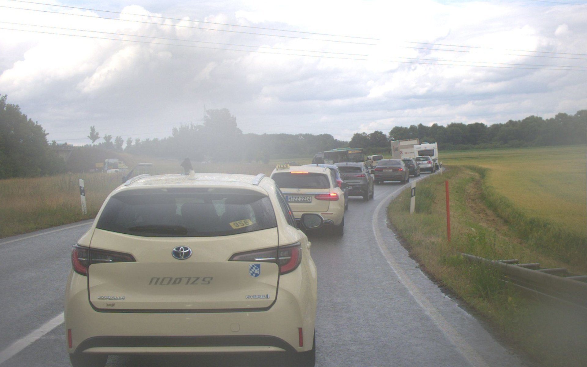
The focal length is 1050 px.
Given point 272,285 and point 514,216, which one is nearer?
point 272,285

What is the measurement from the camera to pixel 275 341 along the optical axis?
6538 millimetres

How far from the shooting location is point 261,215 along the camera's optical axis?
664cm

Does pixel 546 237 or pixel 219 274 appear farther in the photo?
pixel 546 237

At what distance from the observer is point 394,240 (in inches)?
821

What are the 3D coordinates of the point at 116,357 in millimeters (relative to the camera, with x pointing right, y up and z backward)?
(-1087, -1098, -6521)

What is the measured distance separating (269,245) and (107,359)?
1.26 metres

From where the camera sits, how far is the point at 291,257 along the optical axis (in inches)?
261

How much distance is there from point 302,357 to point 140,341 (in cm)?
103

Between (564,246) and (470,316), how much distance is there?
16.1 meters

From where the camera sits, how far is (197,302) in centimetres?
652

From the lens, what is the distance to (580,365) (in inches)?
297

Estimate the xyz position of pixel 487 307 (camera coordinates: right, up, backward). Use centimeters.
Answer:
(201, -131, -1076)

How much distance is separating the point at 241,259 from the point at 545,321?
3.40 meters

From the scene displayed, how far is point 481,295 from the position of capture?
446 inches

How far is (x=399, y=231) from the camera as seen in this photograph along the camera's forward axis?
23.7m

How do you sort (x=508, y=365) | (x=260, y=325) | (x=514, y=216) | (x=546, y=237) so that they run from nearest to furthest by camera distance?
(x=260, y=325) → (x=508, y=365) → (x=546, y=237) → (x=514, y=216)

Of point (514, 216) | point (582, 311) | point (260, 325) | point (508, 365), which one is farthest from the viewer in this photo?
point (514, 216)

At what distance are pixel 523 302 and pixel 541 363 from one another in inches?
86.3

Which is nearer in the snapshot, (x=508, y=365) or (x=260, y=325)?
(x=260, y=325)

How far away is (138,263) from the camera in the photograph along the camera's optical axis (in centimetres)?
652

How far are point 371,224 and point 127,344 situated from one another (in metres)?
19.8

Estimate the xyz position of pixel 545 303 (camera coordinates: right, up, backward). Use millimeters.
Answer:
(2475, -1196, -10199)
